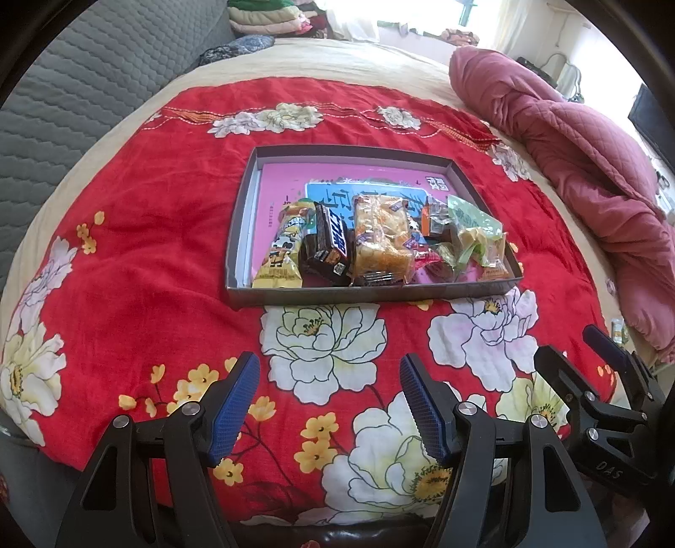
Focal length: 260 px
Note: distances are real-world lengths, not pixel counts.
Query: distance between pixel (218,256) and pixel (367,397)? A rough figure will do. Don't use digits.
Result: Nineteen centimetres.
Query: In terms of distance from the camera, does pixel (171,255) exceed pixel (313,418)? (yes/no)
Result: Yes.
Query: Between pixel (284,483) and pixel (171,255), how far is it? A rough figure will do. Don't use digits.
Result: Twenty-four centimetres.
Query: Distance, pixel (356,101) to pixel (313,418)? A rough figure will do. Don't use digits.
Result: Fifty-eight centimetres.
Query: Which is further into the scene, pixel (211,353) or pixel (356,101)?
Result: Pixel (356,101).
Query: Is it pixel (284,483) or pixel (218,256) that's farther from the camera?
Result: Pixel (218,256).
